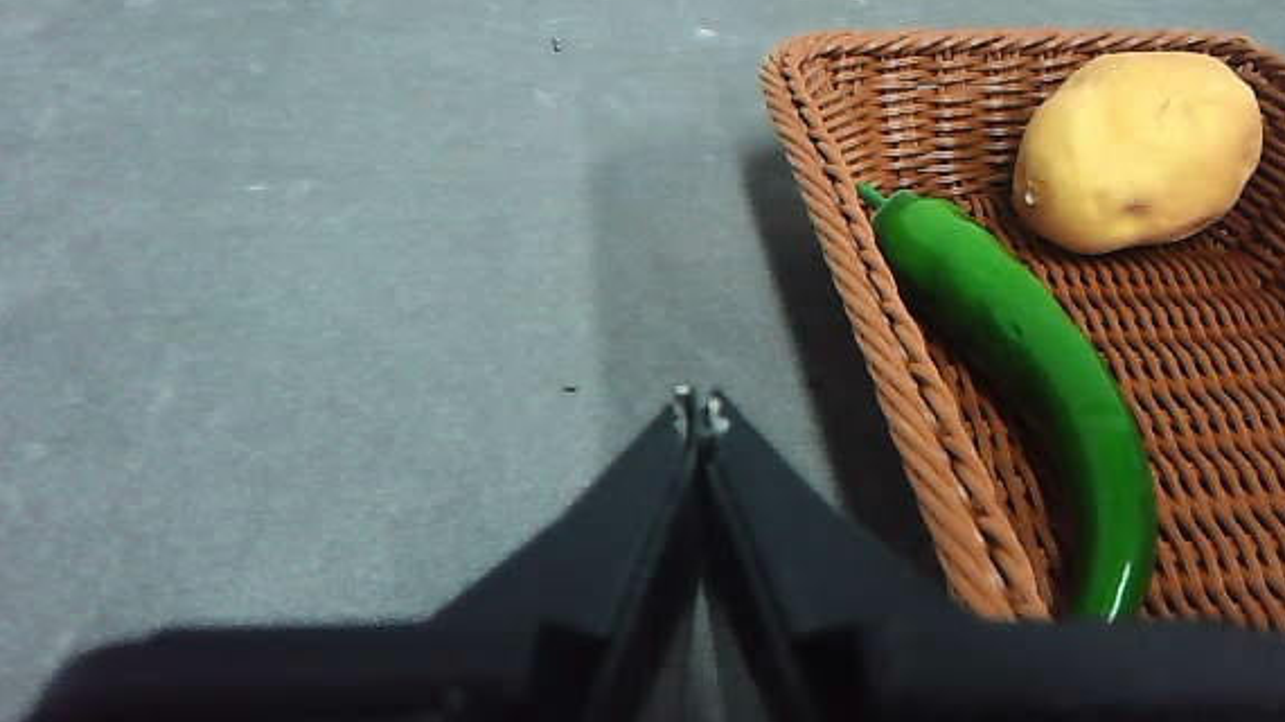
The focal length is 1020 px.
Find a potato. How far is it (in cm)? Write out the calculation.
Location: (1141, 150)
Endpoints: (1020, 153), (1259, 153)
Size in pixels = 1259 - 1020 = 239 px
Real size ~ 7.7 cm
Distance from the camera = focal length * real size / size in pixels = 1020 * 7.7 / 239 = 32.9 cm
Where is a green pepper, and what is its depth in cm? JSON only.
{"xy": [986, 305], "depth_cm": 28.2}
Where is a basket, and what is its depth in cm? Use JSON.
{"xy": [1252, 335], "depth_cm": 31.7}
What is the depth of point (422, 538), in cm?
25.0
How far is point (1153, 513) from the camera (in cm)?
23.8
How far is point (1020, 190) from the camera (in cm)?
34.2
